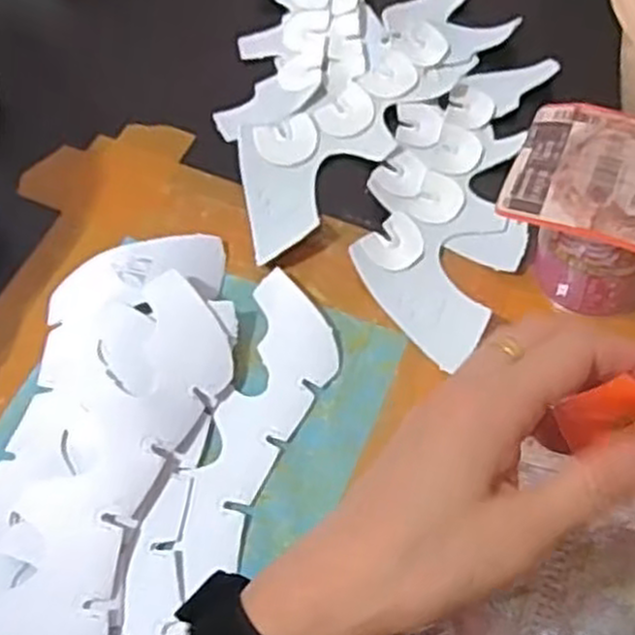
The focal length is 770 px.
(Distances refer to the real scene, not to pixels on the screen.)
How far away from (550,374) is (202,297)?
8.09 inches

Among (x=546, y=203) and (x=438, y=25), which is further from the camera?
(x=438, y=25)

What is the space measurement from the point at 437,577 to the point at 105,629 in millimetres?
168

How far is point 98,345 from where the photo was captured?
39.5cm

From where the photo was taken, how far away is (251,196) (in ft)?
1.512

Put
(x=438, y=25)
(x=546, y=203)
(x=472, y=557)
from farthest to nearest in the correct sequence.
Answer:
1. (x=438, y=25)
2. (x=546, y=203)
3. (x=472, y=557)

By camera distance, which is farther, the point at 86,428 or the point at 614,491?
the point at 86,428

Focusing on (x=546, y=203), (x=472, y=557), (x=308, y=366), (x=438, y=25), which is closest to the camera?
(x=472, y=557)

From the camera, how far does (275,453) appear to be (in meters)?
0.370

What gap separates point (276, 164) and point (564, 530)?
0.302 metres

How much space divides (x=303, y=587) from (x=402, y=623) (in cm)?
3.4

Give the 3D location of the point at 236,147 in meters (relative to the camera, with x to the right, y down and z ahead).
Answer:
(-0.042, -0.092, 0.477)

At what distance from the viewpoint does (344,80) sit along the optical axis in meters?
0.498

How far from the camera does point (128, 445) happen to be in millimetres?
362

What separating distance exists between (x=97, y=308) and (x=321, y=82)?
196 mm

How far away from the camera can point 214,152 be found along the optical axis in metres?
0.486

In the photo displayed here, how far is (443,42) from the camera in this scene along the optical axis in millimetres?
508

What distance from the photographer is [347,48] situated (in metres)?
0.514

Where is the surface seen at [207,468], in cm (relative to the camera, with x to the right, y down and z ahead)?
(-5.1, 7.3, 36.7)

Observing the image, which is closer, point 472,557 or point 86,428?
point 472,557

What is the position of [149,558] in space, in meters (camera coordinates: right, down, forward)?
(-0.074, 0.109, 0.343)

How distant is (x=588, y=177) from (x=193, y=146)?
0.239 m

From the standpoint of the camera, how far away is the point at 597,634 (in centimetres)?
30.5
